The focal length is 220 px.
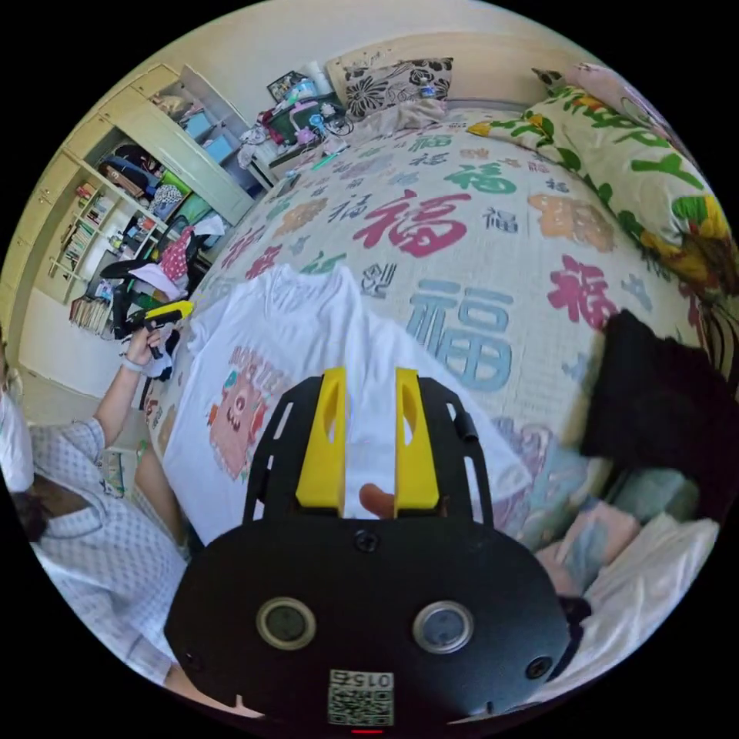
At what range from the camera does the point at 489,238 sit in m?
0.24

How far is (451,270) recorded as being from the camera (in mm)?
245

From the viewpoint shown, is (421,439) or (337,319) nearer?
(421,439)

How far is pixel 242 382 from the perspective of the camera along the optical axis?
1.076 feet

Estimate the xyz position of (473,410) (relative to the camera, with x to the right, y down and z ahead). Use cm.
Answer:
(10.0, 3.4, 19.6)

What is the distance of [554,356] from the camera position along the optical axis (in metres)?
0.18

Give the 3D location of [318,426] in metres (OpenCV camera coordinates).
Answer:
(-0.020, 0.020, 0.082)

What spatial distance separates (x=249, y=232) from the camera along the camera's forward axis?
1.946 feet

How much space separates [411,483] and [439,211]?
38.9 cm

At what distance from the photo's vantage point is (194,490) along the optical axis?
33.0 centimetres

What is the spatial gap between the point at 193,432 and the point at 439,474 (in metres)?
0.52

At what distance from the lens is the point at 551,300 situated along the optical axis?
0.19m

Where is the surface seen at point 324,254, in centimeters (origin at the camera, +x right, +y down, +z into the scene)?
(-8.2, -21.5, 34.7)

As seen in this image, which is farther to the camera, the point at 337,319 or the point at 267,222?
the point at 267,222

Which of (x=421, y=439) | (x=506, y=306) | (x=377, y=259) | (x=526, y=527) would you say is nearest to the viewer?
(x=421, y=439)

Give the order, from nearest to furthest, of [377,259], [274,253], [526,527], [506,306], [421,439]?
[421,439] < [526,527] < [506,306] < [377,259] < [274,253]

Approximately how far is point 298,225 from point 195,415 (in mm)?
497

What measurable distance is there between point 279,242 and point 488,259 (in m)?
0.47

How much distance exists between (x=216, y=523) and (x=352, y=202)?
0.70 meters

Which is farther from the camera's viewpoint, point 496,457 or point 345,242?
point 345,242

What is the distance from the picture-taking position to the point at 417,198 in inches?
12.40

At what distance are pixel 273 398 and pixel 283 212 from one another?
594 millimetres

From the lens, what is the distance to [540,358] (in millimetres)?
182
